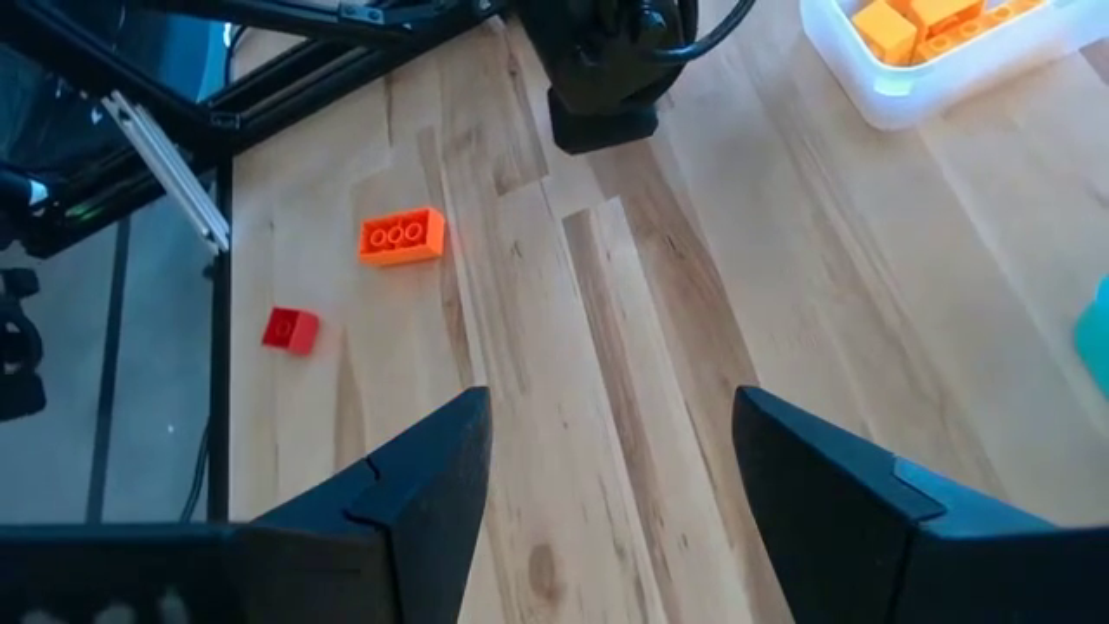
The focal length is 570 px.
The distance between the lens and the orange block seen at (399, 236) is 43 centimeters.
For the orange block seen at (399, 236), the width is 4 centimeters.
